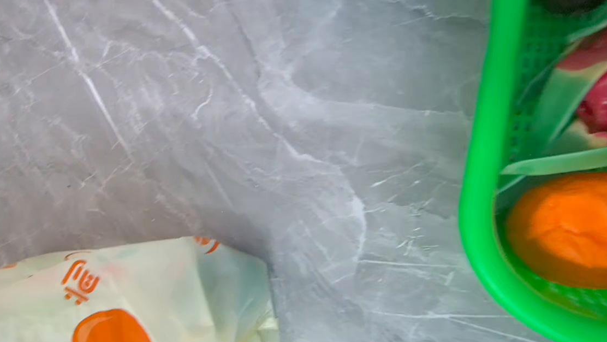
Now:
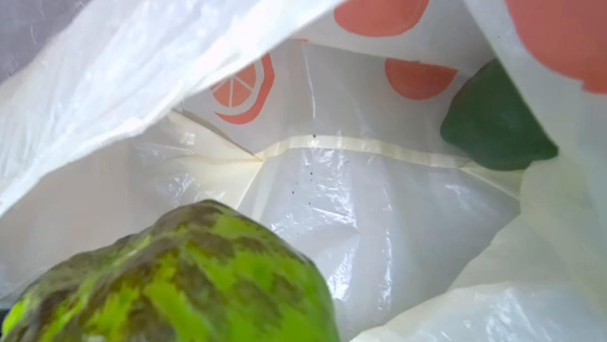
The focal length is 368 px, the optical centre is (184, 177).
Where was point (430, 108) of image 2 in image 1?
hidden
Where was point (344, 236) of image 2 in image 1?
out of view
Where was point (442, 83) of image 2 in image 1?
hidden
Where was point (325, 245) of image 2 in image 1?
out of view
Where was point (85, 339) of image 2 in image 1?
out of view
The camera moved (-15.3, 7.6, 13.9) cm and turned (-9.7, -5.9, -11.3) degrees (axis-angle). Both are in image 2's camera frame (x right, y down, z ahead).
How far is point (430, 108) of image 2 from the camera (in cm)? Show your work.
Match in image 1: hidden, so can't triangulate
Depth ~ 25.1 cm
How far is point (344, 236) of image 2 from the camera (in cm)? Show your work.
Match in image 1: out of view, so can't triangulate
Depth ~ 27.2 cm
